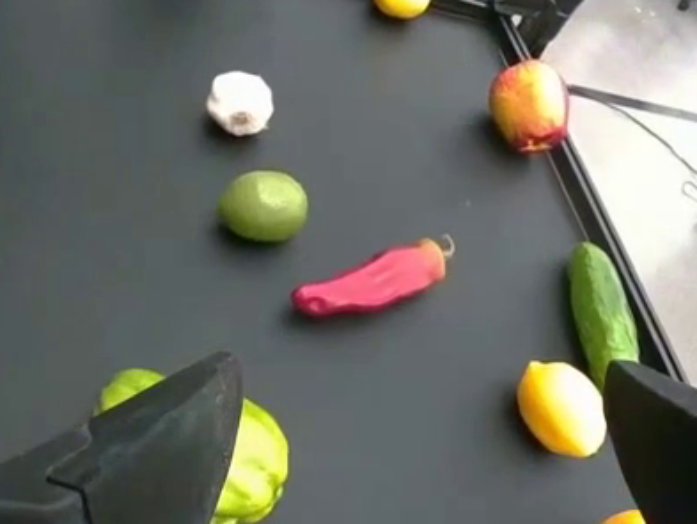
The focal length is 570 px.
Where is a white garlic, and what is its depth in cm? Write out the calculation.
Position in the image: (240, 100)
Edge pixels: (210, 96), (272, 112)
Size in pixels = √((272 − 210)² + (112 − 96)²) = 64 px
Actual size ≈ 4.6 cm
Distance from the camera = focal length × actual size ÷ size in pixels = 570 × 4.6 ÷ 64 = 41.0 cm
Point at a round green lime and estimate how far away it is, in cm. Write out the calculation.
Position in the image: (263, 203)
Edge pixels: (219, 206), (307, 206)
Size in pixels = 307 − 219 = 88 px
Actual size ≈ 5.9 cm
Distance from the camera = focal length × actual size ÷ size in pixels = 570 × 5.9 ÷ 88 = 38.2 cm
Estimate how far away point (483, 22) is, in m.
0.693
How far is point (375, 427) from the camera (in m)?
0.374
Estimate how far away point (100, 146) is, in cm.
39.5
